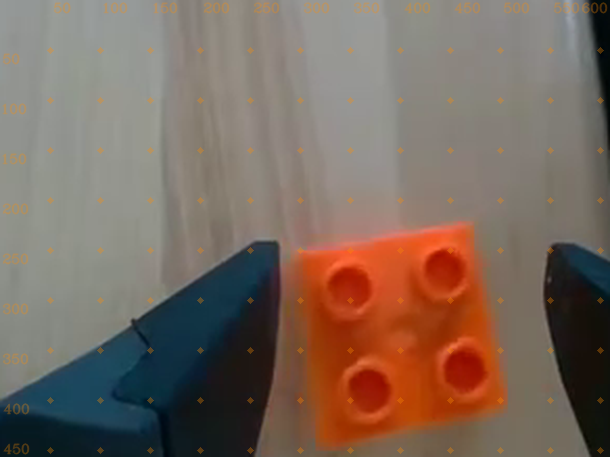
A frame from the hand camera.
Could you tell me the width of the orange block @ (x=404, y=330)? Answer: 3.6 cm
